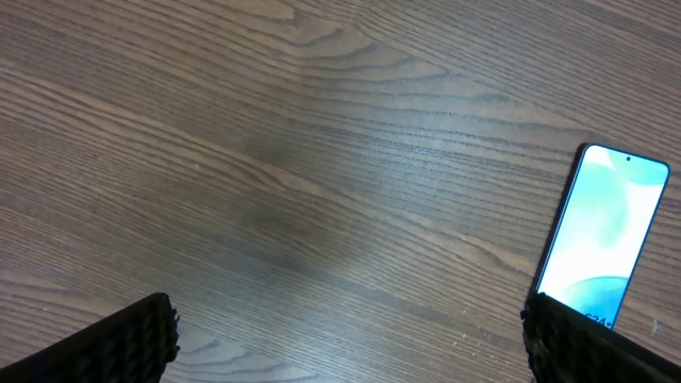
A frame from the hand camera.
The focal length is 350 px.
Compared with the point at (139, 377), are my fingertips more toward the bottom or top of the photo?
Top.
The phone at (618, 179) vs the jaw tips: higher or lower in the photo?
Higher.
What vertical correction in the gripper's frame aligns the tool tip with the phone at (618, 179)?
Down by 1.7in.
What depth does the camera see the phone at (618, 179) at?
11.1in.
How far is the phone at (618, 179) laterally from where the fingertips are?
Right by 9.0in.
